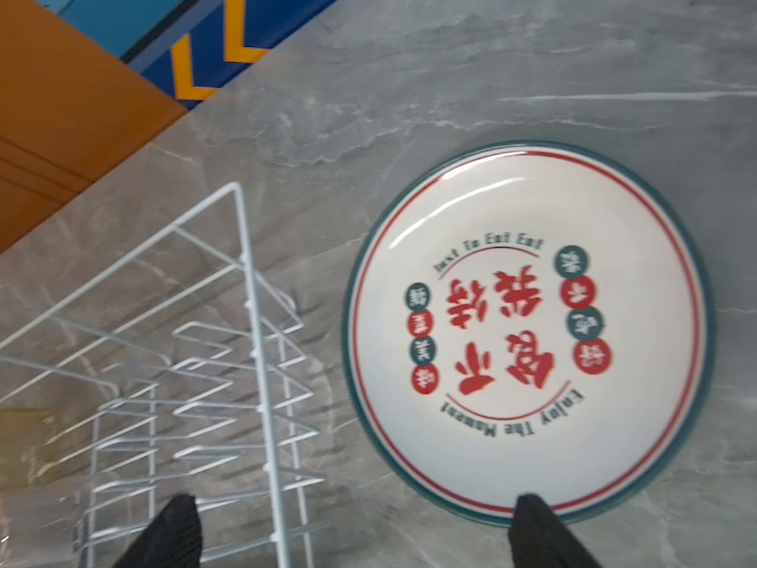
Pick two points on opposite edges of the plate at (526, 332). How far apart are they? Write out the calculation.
True span ≈ 19.1 cm
Edges: (344, 342), (711, 323)
Apparent span = √((711 − 344)² + (342 − 323)²) = 367 px
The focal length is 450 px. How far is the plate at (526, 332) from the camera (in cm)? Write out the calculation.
Depth = focal length × true span ÷ apparent span = 450 × 19.1 ÷ 367 = 23.4 cm
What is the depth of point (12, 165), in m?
0.603
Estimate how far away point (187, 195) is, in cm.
49.3
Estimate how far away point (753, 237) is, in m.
0.225
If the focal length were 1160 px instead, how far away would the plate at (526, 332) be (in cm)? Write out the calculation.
Depth = focal length × true span ÷ apparent span = 1160 × 19.1 ÷ 367 = 60.4 cm
